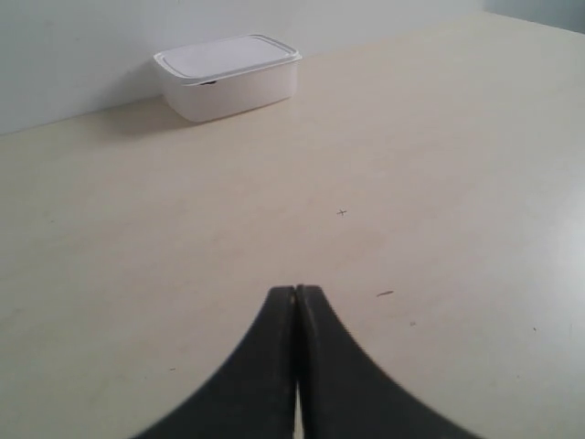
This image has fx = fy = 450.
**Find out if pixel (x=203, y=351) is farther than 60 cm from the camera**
Nope.

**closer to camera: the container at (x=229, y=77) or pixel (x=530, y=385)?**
pixel (x=530, y=385)

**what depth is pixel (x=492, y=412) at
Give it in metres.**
0.272

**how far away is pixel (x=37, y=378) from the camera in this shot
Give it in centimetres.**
30.0

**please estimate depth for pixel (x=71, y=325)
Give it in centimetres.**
33.5

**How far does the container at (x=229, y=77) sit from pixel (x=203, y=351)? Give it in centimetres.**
37.5

